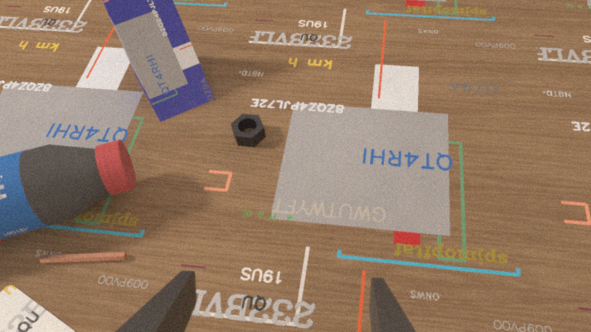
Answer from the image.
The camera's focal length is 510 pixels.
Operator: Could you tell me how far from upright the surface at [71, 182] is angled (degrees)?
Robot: 40°
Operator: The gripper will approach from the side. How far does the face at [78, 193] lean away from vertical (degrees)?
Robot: 19°
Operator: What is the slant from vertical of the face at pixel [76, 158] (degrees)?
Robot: 69°
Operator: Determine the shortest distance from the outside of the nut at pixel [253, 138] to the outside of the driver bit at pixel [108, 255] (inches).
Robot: 3.8 inches
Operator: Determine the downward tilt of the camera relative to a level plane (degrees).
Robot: 54°
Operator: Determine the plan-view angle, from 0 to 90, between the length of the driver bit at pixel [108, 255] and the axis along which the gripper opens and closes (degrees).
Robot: 4°
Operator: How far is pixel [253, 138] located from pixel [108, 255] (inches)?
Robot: 4.3 inches
